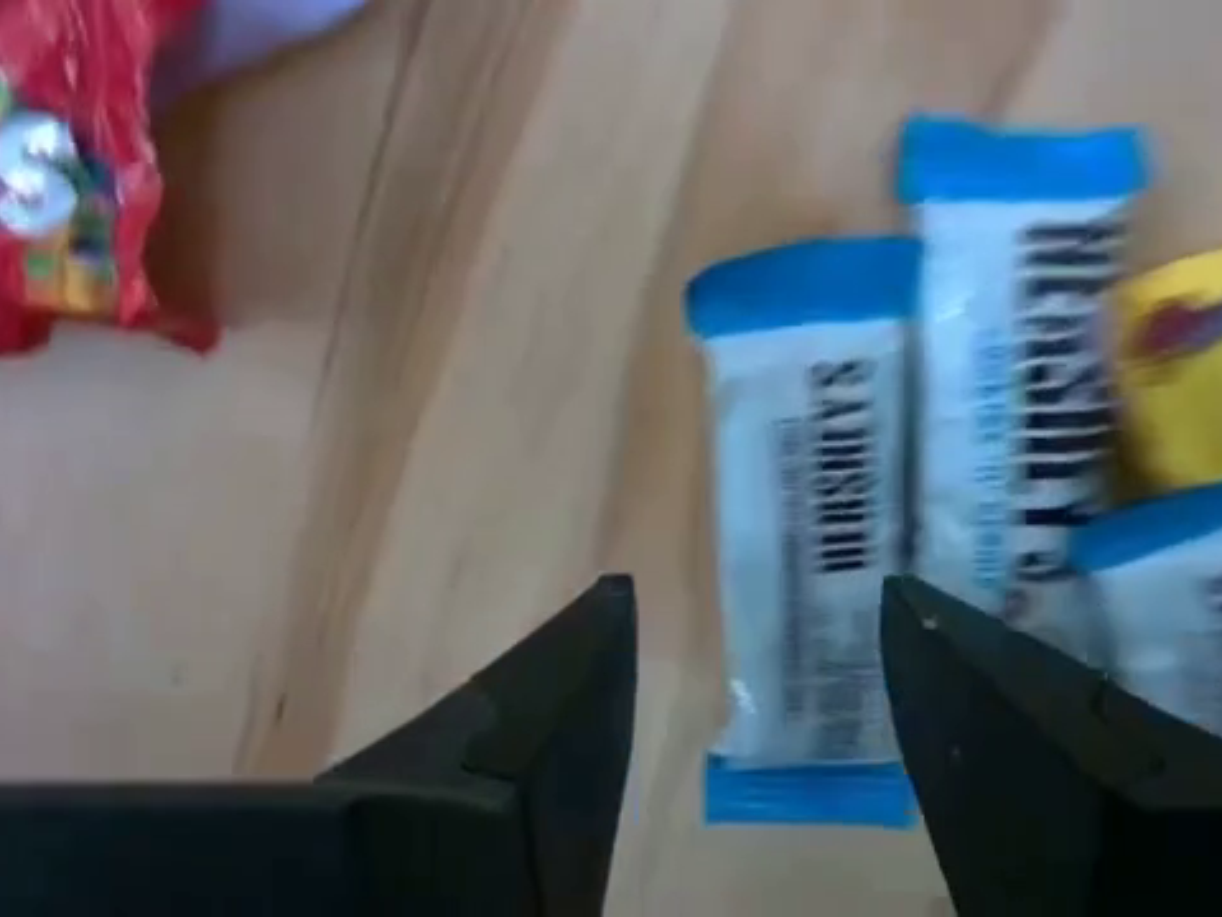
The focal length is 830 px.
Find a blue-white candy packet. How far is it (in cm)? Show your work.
Pixel: (821, 497)
Endpoints: (797, 820), (802, 242)
Apparent size = √((802 − 797)² + (820 − 242)²) = 578 px
Actual size ≈ 9.1 cm
Depth = focal length × actual size / apparent size = 830 × 9.1 / 578 = 13.1 cm
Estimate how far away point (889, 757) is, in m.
0.130
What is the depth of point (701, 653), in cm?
14.2
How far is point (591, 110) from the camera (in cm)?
12.0
